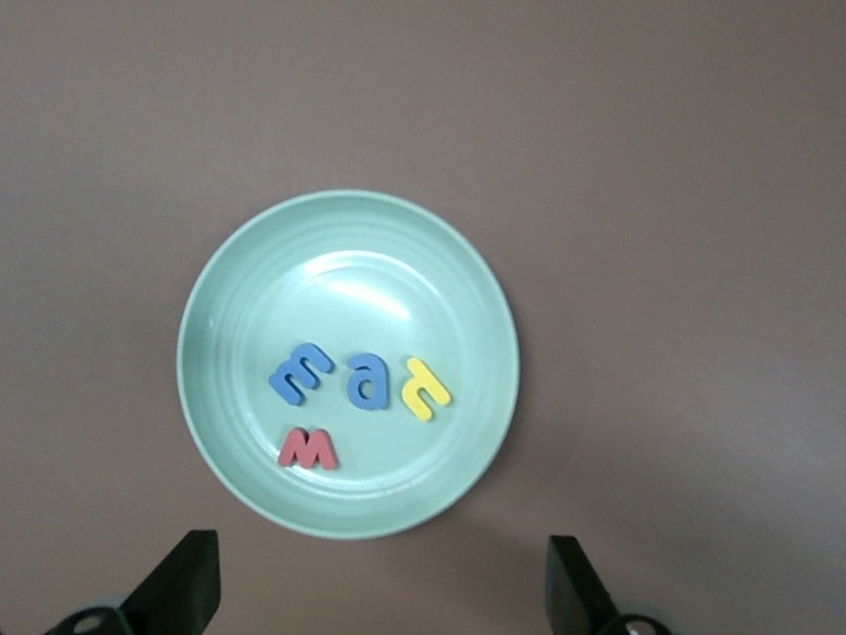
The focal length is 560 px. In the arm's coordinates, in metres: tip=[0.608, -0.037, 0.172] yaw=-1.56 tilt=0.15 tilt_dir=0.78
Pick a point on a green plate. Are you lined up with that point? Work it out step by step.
Green plate: at (371, 272)
Spot straight below the gripper: (431, 461)
Error right in the image ~ -0.035 m
Error up in the image ~ 0.113 m
Image right, in the arm's axes = (cos(yaw), sin(yaw)) = (cos(-1.56), sin(-1.56)) = (0.011, -1.000)
Image up, in the arm's axes = (-sin(yaw), cos(yaw)) = (1.000, 0.011)
Move = error right * image right + error up * image up = -0.035 * (0.011, -1.000) + 0.113 * (1.000, 0.011) = (0.113, 0.036) m
Goal = tip + move = (0.608, -0.037) + (0.113, 0.036) = (0.721, -0.001) m
Length of the move = sqrt(0.113**2 + 0.036**2) = 0.119 m
Lined up (within 0.02 m)? 0.119 >= 0.02, so no
